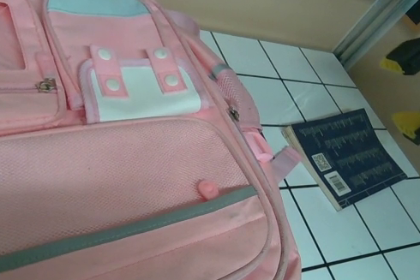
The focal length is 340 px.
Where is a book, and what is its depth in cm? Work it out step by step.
Pixel: (348, 156)
Edges: (321, 118), (369, 195)
Size in pixels = √((369 - 321)² + (195 - 118)²) = 91 px
Real size ≈ 12.9 cm
Depth = focal length · real size / size in pixels = 340 · 12.9 / 91 = 48.2 cm
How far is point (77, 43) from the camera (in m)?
0.319
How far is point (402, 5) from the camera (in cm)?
62.9
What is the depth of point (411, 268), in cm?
42.3
